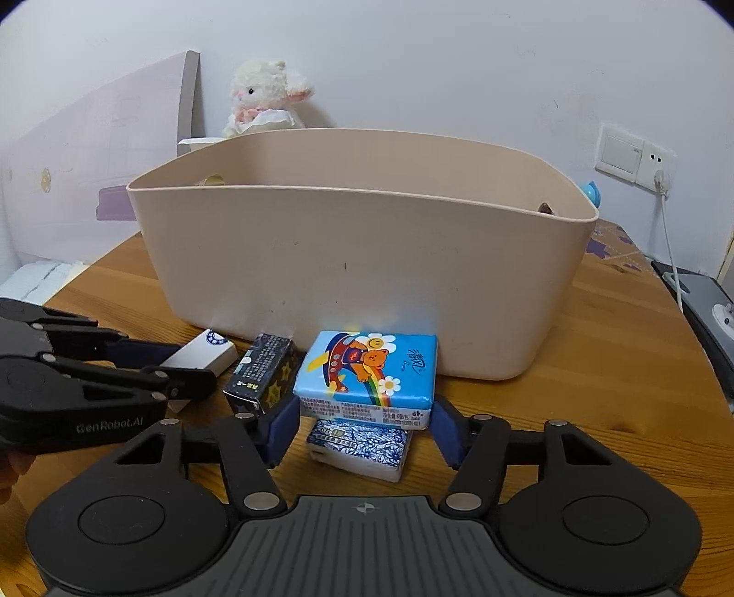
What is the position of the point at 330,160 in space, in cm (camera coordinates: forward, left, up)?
(32.2, 3.7, 16.5)

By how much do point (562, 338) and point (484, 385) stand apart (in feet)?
0.315

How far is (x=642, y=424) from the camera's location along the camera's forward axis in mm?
176

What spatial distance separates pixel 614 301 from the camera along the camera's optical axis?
292 mm

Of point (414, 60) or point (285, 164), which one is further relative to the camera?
point (414, 60)

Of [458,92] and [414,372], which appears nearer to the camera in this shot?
[414,372]

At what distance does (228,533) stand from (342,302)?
14.1cm

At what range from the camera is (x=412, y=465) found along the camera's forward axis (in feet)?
0.549

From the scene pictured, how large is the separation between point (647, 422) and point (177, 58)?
3.007 feet

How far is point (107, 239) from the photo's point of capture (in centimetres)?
73.6

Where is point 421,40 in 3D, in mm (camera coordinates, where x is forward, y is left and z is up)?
(421, -92, 467)

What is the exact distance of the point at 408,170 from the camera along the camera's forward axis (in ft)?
1.029

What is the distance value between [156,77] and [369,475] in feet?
2.761

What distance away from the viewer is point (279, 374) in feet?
0.636

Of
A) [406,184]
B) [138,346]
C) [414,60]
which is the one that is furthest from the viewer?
[414,60]

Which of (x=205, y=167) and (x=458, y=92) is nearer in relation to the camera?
(x=205, y=167)

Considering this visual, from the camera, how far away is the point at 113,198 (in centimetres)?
66.3

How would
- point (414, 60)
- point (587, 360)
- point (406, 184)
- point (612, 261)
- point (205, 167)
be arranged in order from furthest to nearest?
point (414, 60) > point (612, 261) > point (406, 184) > point (205, 167) > point (587, 360)

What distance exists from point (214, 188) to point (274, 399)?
11.8 centimetres

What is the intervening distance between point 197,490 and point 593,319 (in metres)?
0.325

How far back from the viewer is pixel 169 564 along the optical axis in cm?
3.6

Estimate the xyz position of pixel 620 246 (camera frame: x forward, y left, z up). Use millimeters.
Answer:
(411, -390, 115)

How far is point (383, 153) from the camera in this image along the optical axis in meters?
0.309
